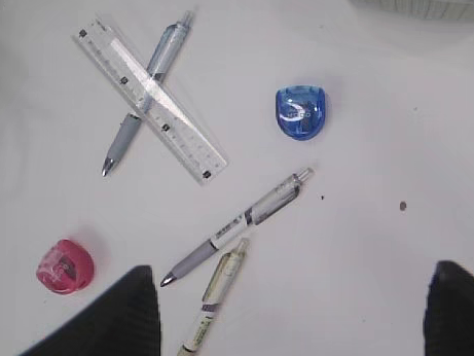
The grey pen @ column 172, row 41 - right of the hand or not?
no
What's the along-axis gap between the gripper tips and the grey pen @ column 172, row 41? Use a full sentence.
In the pointing direction, the distance still to close between the jaws and the grey pen @ column 172, row 41 is 31.5 cm.
